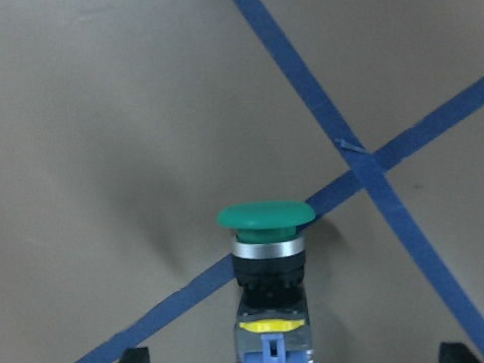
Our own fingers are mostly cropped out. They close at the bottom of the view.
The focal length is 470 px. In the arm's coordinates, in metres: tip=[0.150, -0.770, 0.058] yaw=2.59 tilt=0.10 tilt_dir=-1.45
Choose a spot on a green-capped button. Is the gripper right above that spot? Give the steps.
Green-capped button: at (261, 223)
Going straight down, the gripper lands at: (290, 340)
Offset right in the picture ≈ -0.009 m
Offset up in the picture ≈ 0.044 m
Picture right, in the arm's axes = (cos(yaw), sin(yaw)) = (cos(2.59), sin(2.59)) = (-0.852, 0.524)
Picture up, in the arm's axes = (-sin(yaw), cos(yaw)) = (-0.524, -0.852)
Move = offset right × picture right + offset up × picture up = -0.009 × (-0.852, 0.524) + 0.044 × (-0.524, -0.852) = (-0.015, -0.042) m
New position = tip + move = (0.150, -0.770) + (-0.015, -0.042) = (0.135, -0.812) m
Length of the move = √((-0.015)² + (-0.042)²) = 0.045 m
Lined up (within 0.02 m)? 0.045 ≥ 0.02, so no
